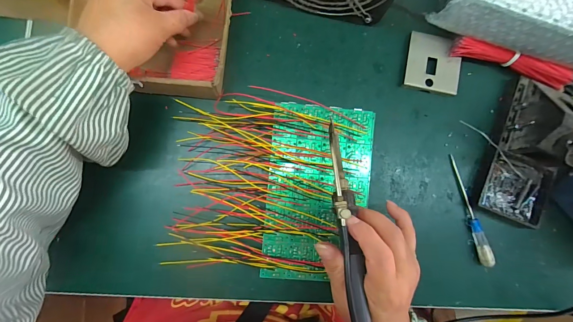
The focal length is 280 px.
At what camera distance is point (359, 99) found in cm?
32.8

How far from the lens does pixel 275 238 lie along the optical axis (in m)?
0.28

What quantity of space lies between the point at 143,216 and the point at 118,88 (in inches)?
5.84

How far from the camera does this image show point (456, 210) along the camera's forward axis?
328 mm

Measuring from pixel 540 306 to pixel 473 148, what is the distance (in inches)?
7.79

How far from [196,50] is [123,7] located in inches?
3.80

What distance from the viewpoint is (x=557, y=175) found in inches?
12.72

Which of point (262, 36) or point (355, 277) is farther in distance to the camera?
point (262, 36)

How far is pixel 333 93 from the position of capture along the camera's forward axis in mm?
328

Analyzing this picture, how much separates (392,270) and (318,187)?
10.4cm

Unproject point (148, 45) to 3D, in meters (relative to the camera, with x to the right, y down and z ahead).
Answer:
(-0.119, -0.100, 0.246)

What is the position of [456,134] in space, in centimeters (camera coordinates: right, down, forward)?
(20.0, -3.1, 33.4)

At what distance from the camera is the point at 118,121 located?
9.47 inches

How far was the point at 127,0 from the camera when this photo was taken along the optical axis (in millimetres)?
224

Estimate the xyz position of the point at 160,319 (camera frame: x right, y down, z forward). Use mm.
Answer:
(-152, 191, 341)

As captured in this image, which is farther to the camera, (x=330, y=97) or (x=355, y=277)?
(x=330, y=97)

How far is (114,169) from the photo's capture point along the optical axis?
0.31 m

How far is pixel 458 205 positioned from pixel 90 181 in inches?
16.05

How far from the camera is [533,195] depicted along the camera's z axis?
32.7cm

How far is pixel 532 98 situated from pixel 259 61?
1.005 feet

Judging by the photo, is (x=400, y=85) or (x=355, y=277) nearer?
(x=355, y=277)
